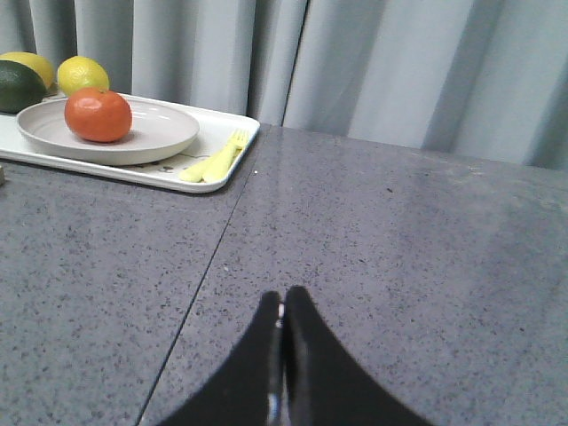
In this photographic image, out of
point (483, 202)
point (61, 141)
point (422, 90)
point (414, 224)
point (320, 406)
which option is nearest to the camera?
point (320, 406)

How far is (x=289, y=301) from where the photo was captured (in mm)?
104

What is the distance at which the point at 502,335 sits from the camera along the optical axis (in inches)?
12.39

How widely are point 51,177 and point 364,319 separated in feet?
1.081

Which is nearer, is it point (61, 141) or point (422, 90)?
point (61, 141)

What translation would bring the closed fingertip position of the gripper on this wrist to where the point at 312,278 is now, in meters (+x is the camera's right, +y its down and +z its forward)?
(0.022, 0.027, 0.226)

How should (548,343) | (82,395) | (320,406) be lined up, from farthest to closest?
(548,343)
(82,395)
(320,406)

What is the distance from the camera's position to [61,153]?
1.441ft

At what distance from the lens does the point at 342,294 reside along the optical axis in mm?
329

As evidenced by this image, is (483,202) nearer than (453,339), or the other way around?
(453,339)

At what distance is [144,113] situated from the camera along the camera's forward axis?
2.006 ft

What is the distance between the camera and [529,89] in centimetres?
64.9

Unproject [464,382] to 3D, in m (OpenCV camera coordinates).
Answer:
(0.112, 0.109, 0.269)

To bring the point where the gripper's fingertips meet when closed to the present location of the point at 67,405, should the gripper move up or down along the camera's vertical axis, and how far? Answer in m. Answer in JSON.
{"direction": "down", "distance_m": 0.068}

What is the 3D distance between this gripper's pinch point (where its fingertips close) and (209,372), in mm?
152

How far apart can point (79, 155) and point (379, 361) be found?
1.123 feet

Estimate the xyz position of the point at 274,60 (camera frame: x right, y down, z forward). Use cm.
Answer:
(-1.0, -21.5, 66.5)

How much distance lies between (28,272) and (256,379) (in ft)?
0.931

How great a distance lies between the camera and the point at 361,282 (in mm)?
347

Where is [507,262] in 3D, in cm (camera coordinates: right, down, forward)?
(21.1, 5.5, 41.1)

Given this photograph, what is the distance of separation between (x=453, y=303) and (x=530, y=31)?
0.476 m

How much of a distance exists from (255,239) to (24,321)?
7.15 inches

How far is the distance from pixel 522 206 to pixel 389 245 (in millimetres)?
240

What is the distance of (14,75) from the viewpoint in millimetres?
542

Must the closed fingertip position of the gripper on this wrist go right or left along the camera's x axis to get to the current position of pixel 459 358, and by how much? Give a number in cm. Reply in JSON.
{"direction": "right", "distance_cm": 11.3}

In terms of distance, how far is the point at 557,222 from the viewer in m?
0.512

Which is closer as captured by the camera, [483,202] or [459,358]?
[459,358]
